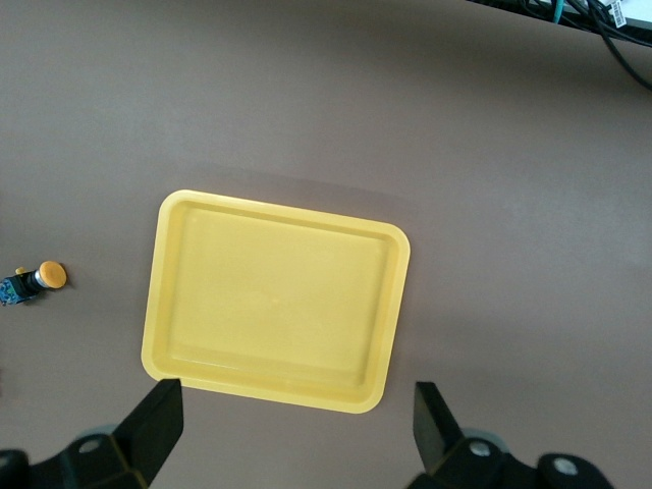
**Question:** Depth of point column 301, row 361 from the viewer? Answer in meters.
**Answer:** ~0.559 metres

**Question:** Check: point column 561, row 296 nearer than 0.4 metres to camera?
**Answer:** No

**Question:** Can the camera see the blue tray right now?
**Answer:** No

